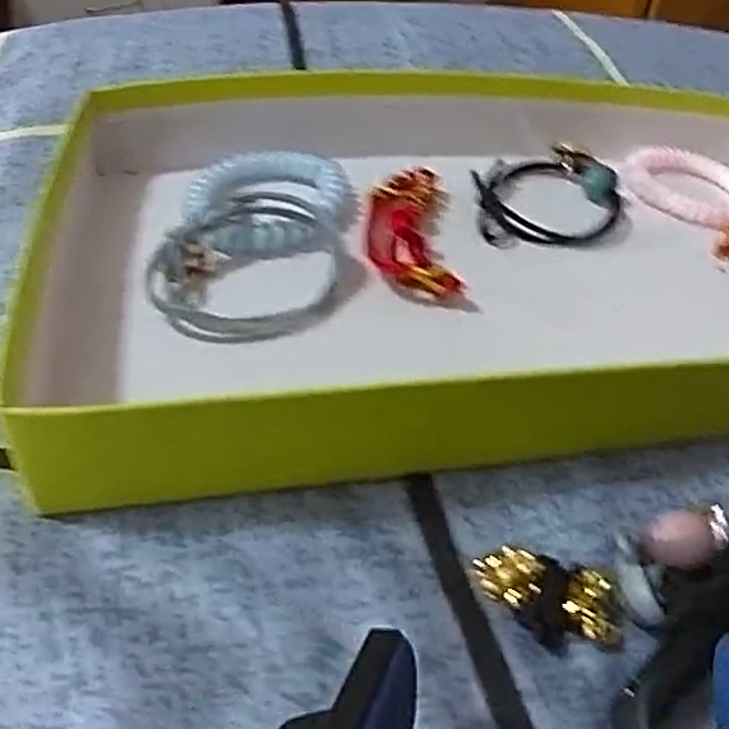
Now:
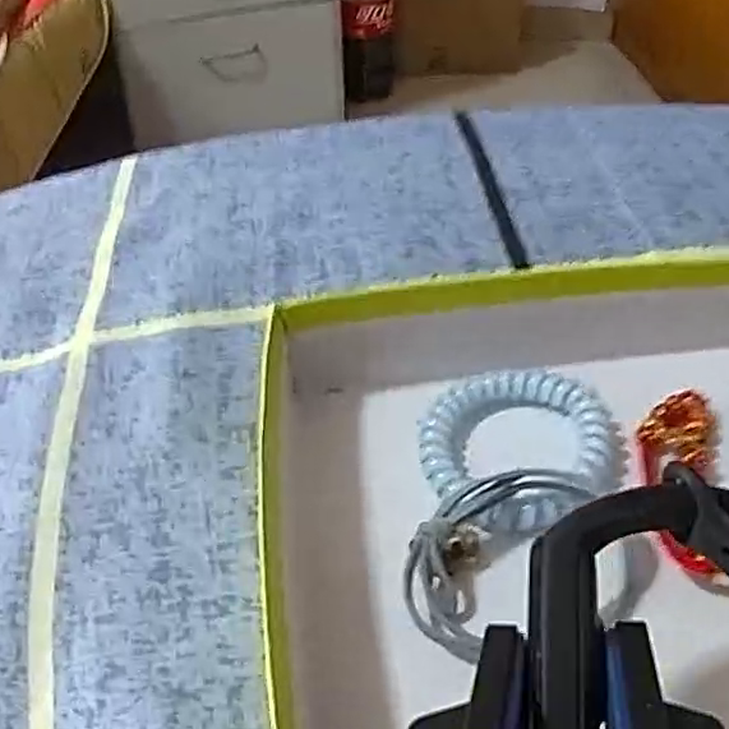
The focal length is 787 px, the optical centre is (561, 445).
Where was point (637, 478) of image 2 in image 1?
[363, 222]
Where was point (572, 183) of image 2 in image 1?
[366, 47]
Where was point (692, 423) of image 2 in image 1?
[419, 189]
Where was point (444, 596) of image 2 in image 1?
[183, 295]
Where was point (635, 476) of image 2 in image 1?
[361, 221]
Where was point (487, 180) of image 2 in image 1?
[294, 44]
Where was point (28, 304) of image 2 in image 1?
out of view
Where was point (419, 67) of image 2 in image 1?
hidden
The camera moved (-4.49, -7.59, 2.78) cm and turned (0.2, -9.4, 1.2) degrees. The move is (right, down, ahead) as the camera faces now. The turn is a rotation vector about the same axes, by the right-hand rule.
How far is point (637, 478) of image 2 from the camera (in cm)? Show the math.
Match in image 1: (363, 222)
Lens distortion: too large to triangulate
Depth by eye ~ 21.4 cm
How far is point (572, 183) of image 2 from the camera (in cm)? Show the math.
Match in image 1: (366, 47)
Lens distortion: too large to triangulate
Depth by eye ~ 31.0 cm
